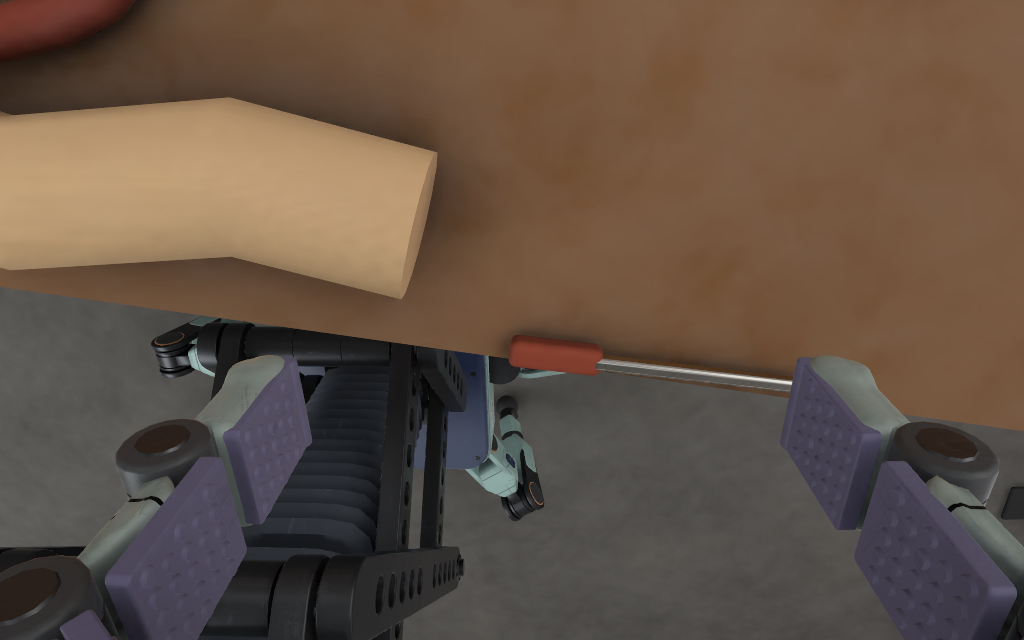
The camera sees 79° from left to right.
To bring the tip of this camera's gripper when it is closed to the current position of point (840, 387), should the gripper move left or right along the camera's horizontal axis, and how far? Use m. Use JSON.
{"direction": "right", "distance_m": 0.056}

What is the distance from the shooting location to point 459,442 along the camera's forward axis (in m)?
1.00

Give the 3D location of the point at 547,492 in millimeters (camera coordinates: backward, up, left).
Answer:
(-1418, -392, -81)

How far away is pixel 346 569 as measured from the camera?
1.228 feet

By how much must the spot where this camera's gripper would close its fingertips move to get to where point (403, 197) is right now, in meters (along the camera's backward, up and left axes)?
(-0.108, 0.066, 0.050)

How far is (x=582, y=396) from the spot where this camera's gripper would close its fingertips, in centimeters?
117.9

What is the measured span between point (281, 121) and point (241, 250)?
55 millimetres

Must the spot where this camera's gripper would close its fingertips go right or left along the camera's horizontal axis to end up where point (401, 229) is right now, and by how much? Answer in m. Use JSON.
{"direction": "left", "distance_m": 0.051}

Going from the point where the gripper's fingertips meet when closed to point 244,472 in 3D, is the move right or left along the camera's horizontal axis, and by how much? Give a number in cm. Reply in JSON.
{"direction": "left", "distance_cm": 5.6}

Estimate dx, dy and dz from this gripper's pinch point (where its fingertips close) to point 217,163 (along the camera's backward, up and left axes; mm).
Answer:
(-101, 78, 120)

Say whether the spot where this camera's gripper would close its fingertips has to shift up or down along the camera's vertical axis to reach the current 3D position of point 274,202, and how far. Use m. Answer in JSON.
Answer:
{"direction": "up", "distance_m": 0.063}

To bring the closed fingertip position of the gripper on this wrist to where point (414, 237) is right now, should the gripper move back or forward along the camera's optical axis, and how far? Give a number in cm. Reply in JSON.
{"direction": "forward", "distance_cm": 13.1}

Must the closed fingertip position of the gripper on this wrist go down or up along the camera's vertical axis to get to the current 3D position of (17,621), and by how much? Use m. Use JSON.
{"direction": "down", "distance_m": 0.019}

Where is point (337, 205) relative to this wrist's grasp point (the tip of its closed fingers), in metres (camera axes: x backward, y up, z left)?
(-0.106, 0.062, 0.075)

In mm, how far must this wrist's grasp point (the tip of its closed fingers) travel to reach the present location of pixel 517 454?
1055

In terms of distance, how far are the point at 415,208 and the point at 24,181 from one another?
6.04 inches

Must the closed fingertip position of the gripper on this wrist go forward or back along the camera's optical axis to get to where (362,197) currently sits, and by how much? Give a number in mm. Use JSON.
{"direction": "forward", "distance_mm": 107}

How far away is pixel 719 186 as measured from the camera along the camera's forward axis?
301mm

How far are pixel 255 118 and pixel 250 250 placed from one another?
53 mm

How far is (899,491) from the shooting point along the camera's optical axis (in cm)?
9.6
